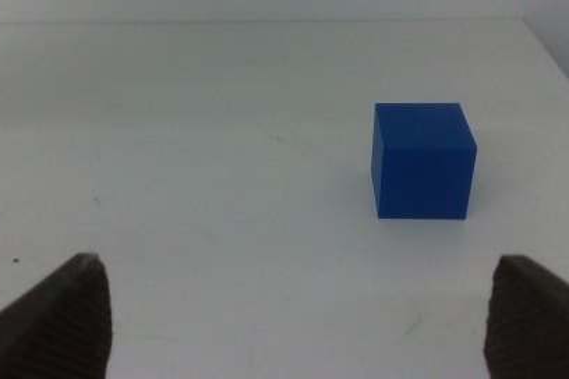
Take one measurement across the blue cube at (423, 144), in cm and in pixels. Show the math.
True size ≈ 6.9 cm
Opposite edges: (422, 217), (424, 103)
Apparent size = √((424 − 422)² + (217 − 103)²) = 114 px
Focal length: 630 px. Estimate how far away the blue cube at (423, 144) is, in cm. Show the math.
Depth = focal length × true size / apparent size = 630 × 6.9 / 114 = 38.1 cm
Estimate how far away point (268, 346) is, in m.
0.303
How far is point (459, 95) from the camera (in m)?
0.502
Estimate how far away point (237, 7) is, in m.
0.631
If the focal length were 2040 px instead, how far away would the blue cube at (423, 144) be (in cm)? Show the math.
Depth = focal length × true size / apparent size = 2040 × 6.9 / 114 = 123.5 cm
